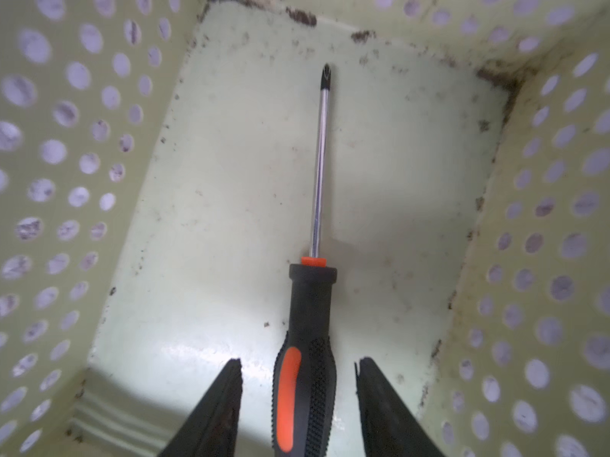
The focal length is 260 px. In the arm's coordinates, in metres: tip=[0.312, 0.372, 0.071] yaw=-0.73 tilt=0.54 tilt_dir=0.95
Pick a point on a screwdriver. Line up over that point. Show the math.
Screwdriver: at (306, 317)
Where the gripper would land: (306, 345)
Offset right in the image ≈ 0.000 m
Offset up in the image ≈ 0.012 m
Image right, in the arm's axes = (cos(yaw), sin(yaw)) = (cos(-0.73), sin(-0.73)) = (0.745, -0.667)
Image up, in the arm's axes = (-sin(yaw), cos(yaw)) = (0.667, 0.745)
Move = offset right · image right + offset up · image up = 0.000 · (0.745, -0.667) + 0.012 · (0.667, 0.745) = (0.008, 0.009) m
Target = tip + move = (0.312, 0.372) + (0.008, 0.009) = (0.320, 0.381) m
Length of the move = √(0.008² + 0.009²) = 0.012 m
Already lined up (within 0.02 m)? 0.012 < 0.02, so yes
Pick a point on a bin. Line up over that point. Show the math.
Bin: at (58, 165)
Where the gripper would land: (306, 345)
Offset right in the image ≈ -0.099 m
Offset up in the image ≈ 0.073 m
Image right, in the arm's axes = (cos(yaw), sin(yaw)) = (cos(-0.73), sin(-0.73)) = (0.745, -0.667)
Image up, in the arm's axes = (-sin(yaw), cos(yaw)) = (0.667, 0.745)
Move = offset right · image right + offset up · image up = -0.099 · (0.745, -0.667) + 0.073 · (0.667, 0.745) = (-0.025, 0.120) m
Target = tip + move = (0.312, 0.372) + (-0.025, 0.120) = (0.287, 0.492) m
Length of the move = √((-0.025)² + 0.120²) = 0.123 m
Already lined up (within 0.02 m)? 0.123 ≥ 0.02, so no
